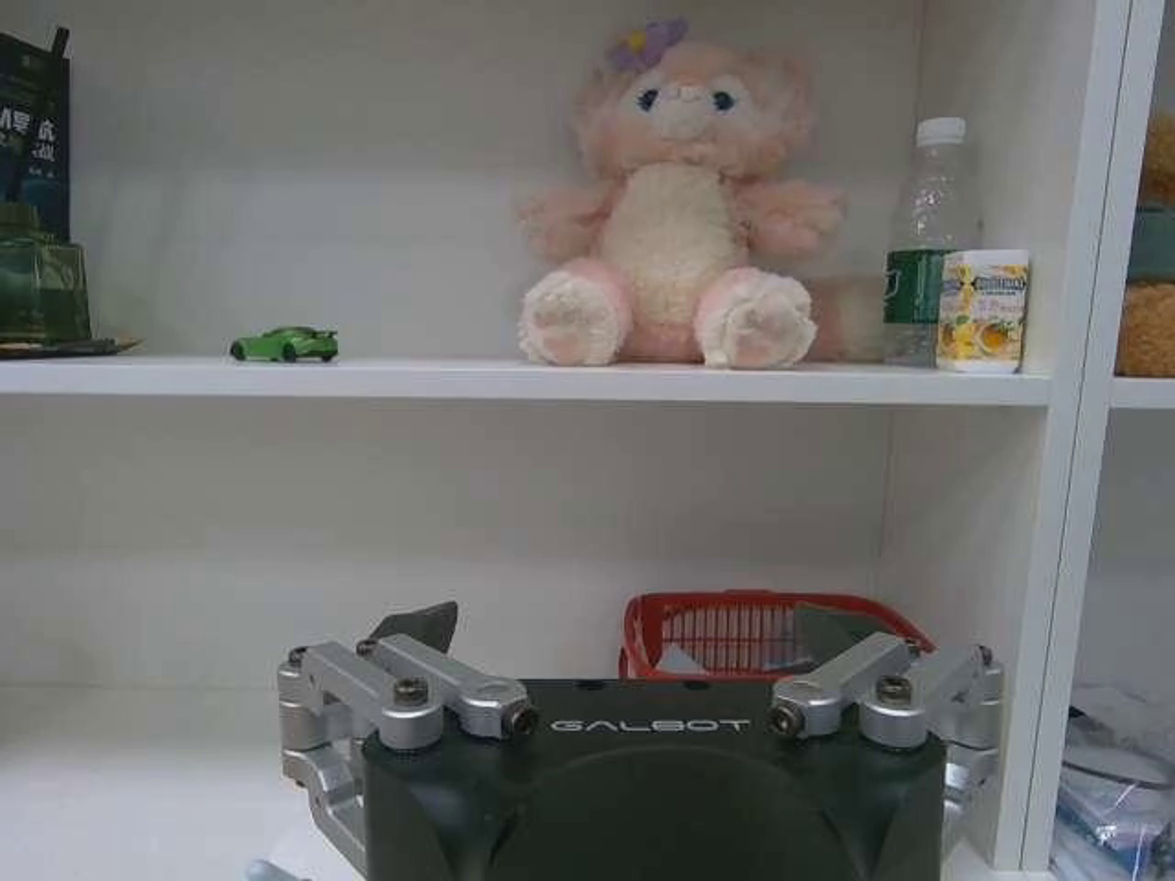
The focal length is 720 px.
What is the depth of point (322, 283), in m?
0.669
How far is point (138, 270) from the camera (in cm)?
66.8
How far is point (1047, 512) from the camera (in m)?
0.459
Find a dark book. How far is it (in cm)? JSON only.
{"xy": [30, 68], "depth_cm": 60.4}
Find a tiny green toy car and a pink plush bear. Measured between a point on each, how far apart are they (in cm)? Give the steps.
Tiny green toy car: pixel (283, 344), depth ≈ 50.0 cm
Pink plush bear: pixel (687, 129), depth ≈ 53.4 cm
Offset in the image plane ≈ 32.9 cm
Depth offset = 53.4 - 50.0 = 3.4 cm
Distance = sqrt(offset in the image plane^2 + depth offset^2) = sqrt(32.9^2 + 3.4^2) = 33.1 cm
